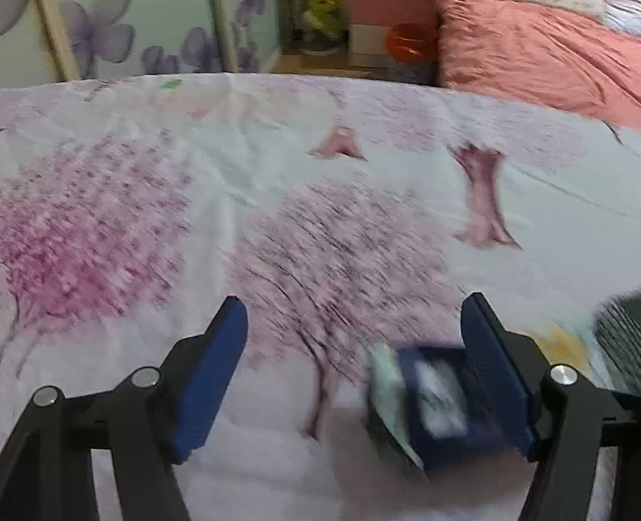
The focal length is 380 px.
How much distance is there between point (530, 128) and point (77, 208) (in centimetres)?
36.4

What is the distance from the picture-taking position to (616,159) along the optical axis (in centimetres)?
23.8

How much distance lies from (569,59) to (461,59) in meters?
0.416

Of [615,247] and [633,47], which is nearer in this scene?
[615,247]

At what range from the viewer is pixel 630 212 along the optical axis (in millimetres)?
204

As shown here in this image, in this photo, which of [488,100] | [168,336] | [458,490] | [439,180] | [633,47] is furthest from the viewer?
[633,47]

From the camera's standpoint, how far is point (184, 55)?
1.093m

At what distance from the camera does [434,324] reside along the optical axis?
0.568 feet

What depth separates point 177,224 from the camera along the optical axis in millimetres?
218

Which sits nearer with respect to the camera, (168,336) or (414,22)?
(168,336)

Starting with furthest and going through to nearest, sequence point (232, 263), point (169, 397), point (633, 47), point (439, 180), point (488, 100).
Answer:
1. point (633, 47)
2. point (488, 100)
3. point (439, 180)
4. point (232, 263)
5. point (169, 397)

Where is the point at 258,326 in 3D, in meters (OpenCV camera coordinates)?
(-0.030, 0.032, 0.178)

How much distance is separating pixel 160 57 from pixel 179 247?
106.9 cm

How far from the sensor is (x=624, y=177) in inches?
8.88

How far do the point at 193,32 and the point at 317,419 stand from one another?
1.352m

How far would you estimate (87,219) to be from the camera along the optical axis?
0.225m

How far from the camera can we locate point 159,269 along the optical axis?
7.85 inches

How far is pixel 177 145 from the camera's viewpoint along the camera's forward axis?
0.266 metres

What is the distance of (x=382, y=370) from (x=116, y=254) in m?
0.168

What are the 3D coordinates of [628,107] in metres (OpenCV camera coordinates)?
(0.899, -0.422, 0.751)

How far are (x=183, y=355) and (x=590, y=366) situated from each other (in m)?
0.180

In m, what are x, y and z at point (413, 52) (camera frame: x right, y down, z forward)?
(0.389, -0.890, 1.397)

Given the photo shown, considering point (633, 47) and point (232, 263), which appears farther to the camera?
point (633, 47)
